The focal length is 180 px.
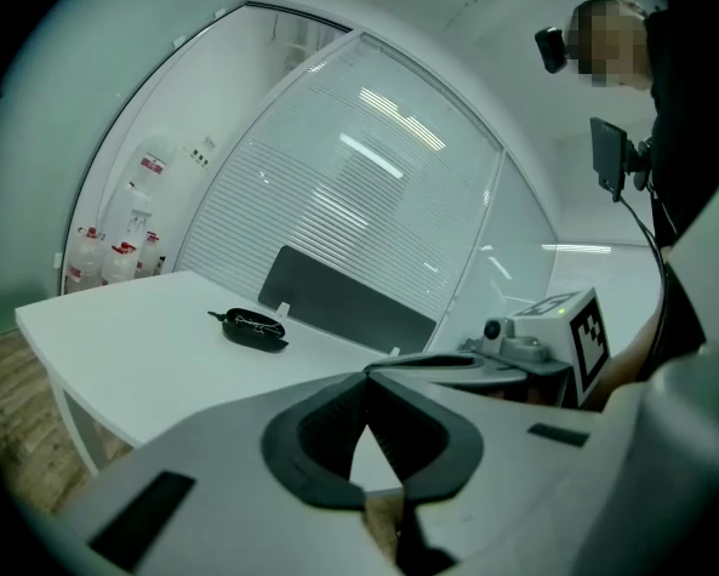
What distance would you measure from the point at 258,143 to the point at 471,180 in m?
1.080

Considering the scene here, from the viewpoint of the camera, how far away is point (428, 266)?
84.0 centimetres

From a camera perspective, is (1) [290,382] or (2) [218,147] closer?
(1) [290,382]

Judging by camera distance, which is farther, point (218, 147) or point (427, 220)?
point (427, 220)

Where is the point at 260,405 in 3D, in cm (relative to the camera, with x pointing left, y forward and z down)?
(4.0, 6.1, 4.7)

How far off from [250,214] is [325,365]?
0.570m

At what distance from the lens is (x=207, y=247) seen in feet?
1.783

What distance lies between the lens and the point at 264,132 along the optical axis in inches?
20.61

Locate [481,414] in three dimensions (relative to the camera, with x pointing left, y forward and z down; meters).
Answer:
(-0.044, 0.051, 0.046)

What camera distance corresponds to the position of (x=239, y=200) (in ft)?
1.811

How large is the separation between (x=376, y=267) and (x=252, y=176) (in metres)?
0.596

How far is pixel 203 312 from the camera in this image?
371 millimetres

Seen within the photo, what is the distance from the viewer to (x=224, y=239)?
0.561m

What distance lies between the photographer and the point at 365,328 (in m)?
0.751

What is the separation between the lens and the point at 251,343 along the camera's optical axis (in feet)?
1.200

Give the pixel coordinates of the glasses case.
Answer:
(254, 329)

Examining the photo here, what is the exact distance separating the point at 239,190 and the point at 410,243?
0.720 metres

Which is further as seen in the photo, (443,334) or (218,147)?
(443,334)

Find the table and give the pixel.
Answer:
[135,352]
